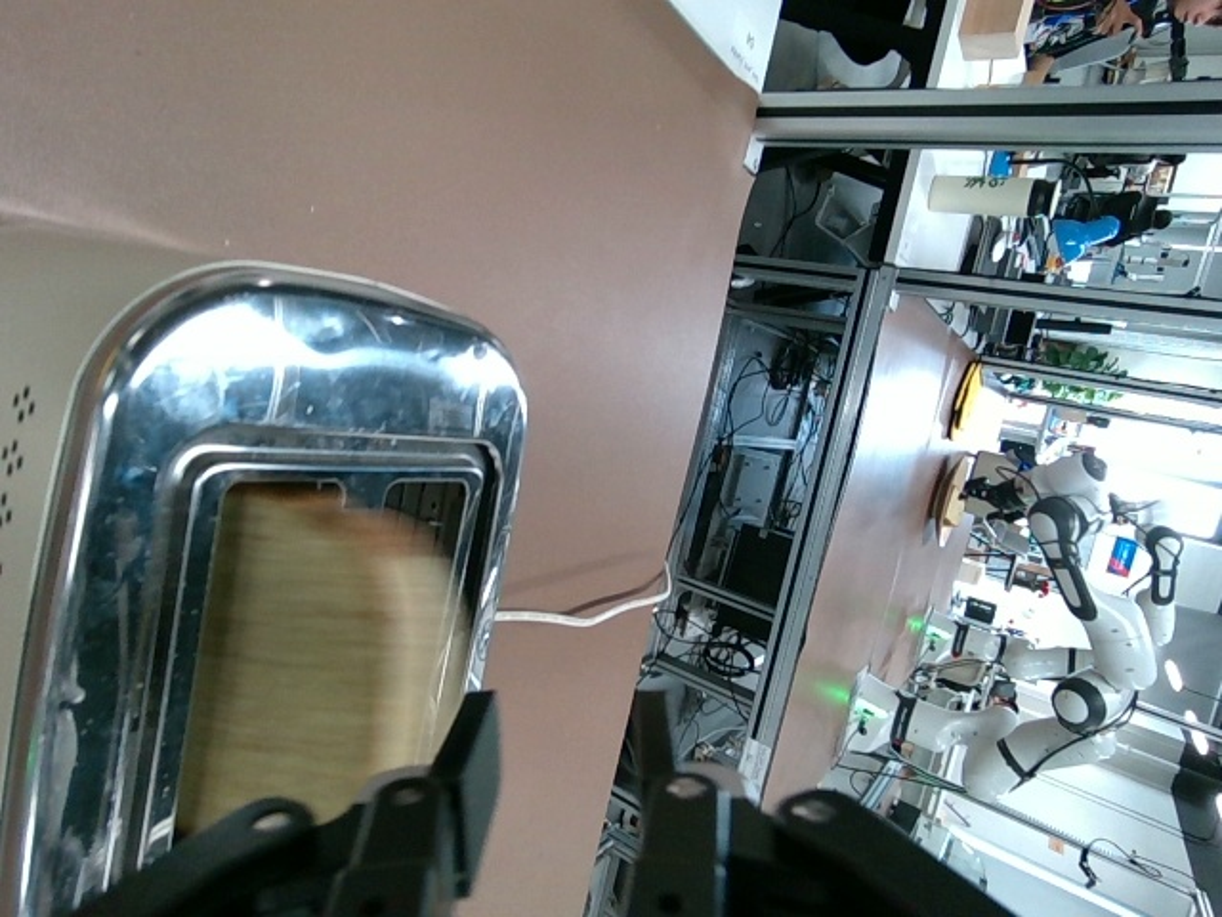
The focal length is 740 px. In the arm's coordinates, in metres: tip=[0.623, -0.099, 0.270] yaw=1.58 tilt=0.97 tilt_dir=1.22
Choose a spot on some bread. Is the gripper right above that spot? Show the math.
Bread: pixel (314, 658)
Where the gripper would land: (392, 635)
Offset right in the picture ~ -0.014 m
Offset up in the picture ~ -0.006 m
Picture right, in the arm's axes = (cos(yaw), sin(yaw)) = (cos(1.58), sin(1.58)) = (-0.009, 1.000)
Picture up, in the arm's axes = (-sin(yaw), cos(yaw)) = (-1.000, -0.009)
Move = offset right * picture right + offset up * picture up = -0.014 * (-0.009, 1.000) + (-0.006) * (-1.000, -0.009) = (0.006, -0.014) m
Target = tip + move = (0.623, -0.099) + (0.006, -0.014) = (0.629, -0.113) m
Distance to move = sqrt(0.006**2 + (-0.014)**2) = 0.015 m
Lined up (within 0.02 m)? 0.015 < 0.02, so yes
